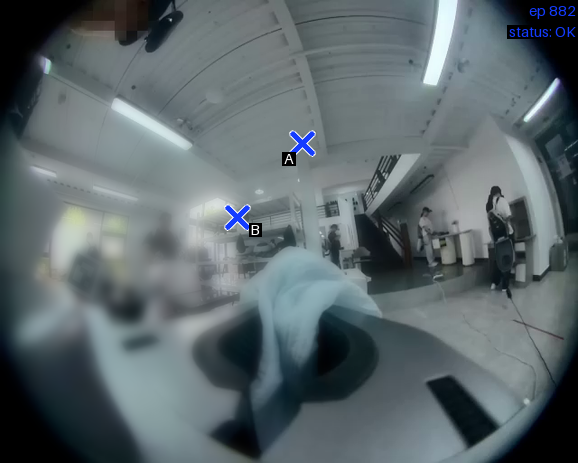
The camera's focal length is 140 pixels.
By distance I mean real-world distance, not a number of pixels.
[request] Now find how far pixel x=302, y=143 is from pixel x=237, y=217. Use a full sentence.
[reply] The segment joining pixel x=237, y=217 and pixel x=302, y=143 has a length of 1.80 m.
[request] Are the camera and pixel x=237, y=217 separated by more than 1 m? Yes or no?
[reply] Yes.
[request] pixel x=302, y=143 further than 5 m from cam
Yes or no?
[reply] No.
